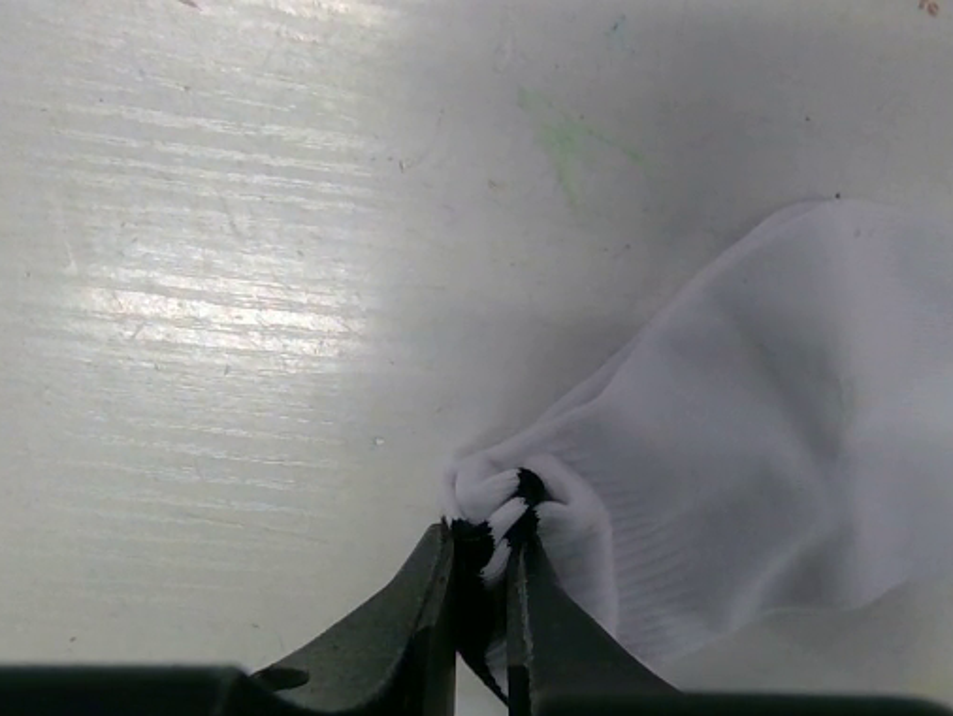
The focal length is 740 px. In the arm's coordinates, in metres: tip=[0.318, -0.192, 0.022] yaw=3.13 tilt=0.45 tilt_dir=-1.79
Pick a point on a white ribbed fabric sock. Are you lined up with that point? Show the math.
White ribbed fabric sock: at (874, 404)
Where the gripper would land: (489, 544)
Gap right in the image ≈ 0.083 m
Gap up in the image ≈ 0.025 m
Image right, in the arm's axes = (cos(yaw), sin(yaw)) = (cos(3.13), sin(3.13)) = (-1.000, 0.012)
Image up, in the arm's axes = (-sin(yaw), cos(yaw)) = (-0.012, -1.000)
Move = gap right × image right + gap up × image up = 0.083 × (-1.000, 0.012) + 0.025 × (-0.012, -1.000) = (-0.083, -0.024) m
New position = tip + move = (0.318, -0.192) + (-0.083, -0.024) = (0.235, -0.216) m
Distance to move = √((-0.083)² + (-0.024)²) = 0.086 m
Lined up (within 0.02 m)? 0.086 ≥ 0.02, so no
